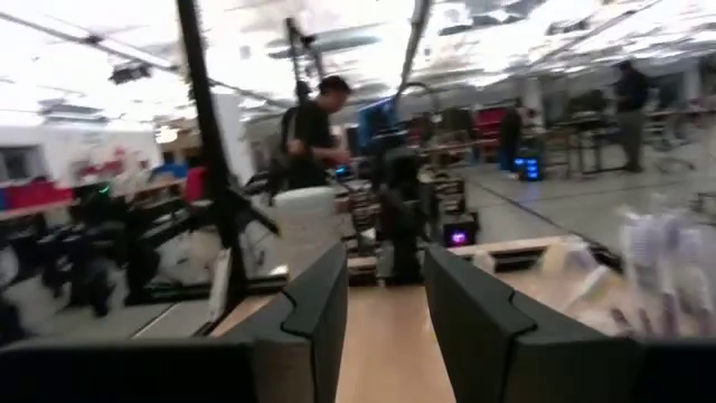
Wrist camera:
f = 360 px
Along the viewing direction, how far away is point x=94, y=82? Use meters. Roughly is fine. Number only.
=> 4.8
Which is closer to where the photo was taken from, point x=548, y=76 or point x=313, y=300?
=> point x=313, y=300
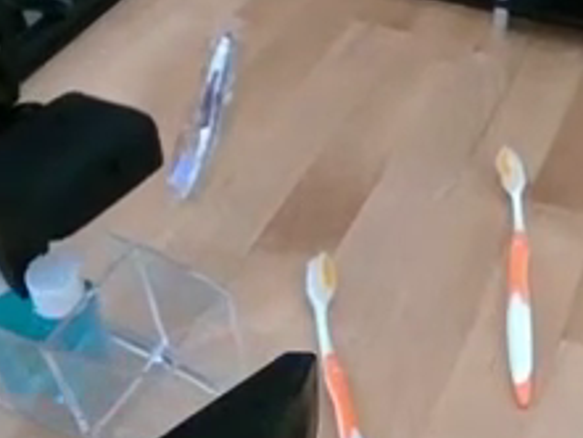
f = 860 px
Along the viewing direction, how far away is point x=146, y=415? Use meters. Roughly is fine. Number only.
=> 0.4
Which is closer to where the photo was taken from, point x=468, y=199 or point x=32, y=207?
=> point x=32, y=207
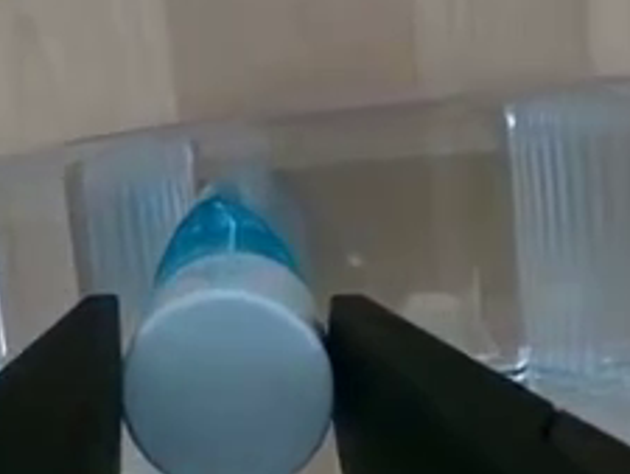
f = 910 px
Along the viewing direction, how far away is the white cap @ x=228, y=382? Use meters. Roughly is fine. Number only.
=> 0.1
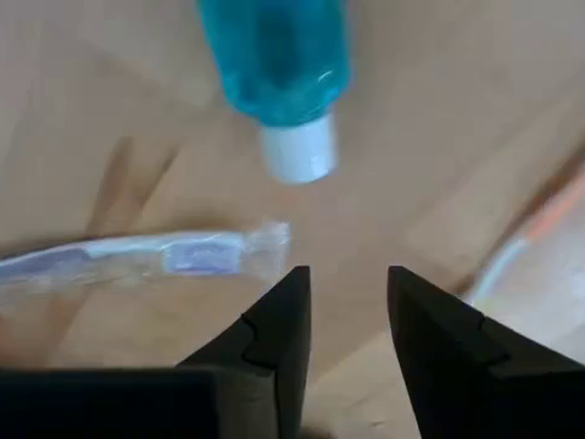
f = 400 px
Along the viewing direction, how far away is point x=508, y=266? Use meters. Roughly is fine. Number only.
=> 0.2
